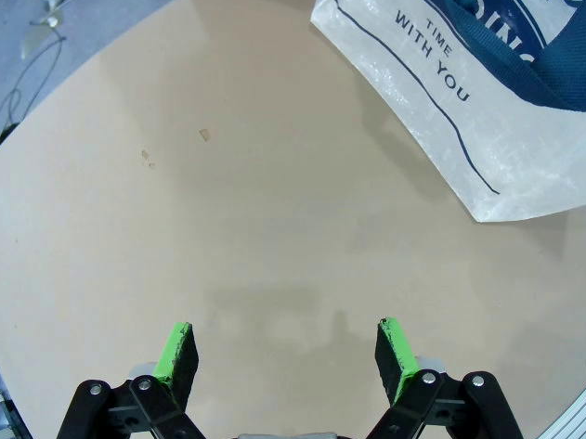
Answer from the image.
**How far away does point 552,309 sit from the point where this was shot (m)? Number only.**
0.226

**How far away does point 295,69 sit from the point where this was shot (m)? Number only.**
0.281

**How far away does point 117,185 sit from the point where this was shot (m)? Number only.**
0.284

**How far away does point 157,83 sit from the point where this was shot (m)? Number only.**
0.297

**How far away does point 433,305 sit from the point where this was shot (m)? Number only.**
0.241

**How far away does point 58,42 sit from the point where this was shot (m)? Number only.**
1.387

